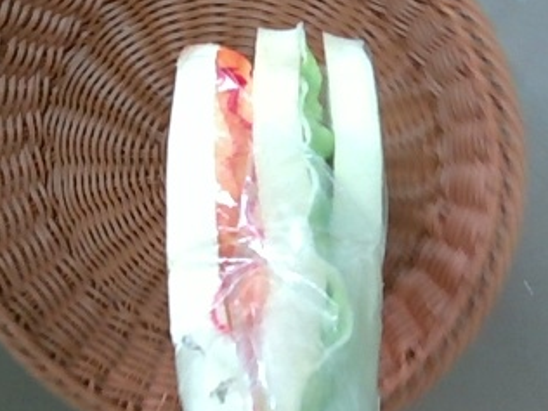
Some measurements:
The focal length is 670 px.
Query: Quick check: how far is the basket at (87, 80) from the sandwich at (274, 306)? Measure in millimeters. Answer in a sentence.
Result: In the real scene, the basket at (87, 80) and the sandwich at (274, 306) are separated by 281 millimeters, point to point.
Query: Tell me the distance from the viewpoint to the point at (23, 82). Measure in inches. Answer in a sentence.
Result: Looking through the camera, the point at (23, 82) is about 14.5 inches away.
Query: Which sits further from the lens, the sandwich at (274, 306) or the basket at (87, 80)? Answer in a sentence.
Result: Out of the basket at (87, 80) and the sandwich at (274, 306), the one further from the camera is the basket.
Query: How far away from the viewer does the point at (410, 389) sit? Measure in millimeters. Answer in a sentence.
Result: From where the picture was taken, the point at (410, 389) is about 336 millimeters away.
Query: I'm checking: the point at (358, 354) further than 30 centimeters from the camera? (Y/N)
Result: N
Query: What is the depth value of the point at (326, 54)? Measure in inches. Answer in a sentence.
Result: Along the camera's viewing axis, the point at (326, 54) is 6.8 inches out.
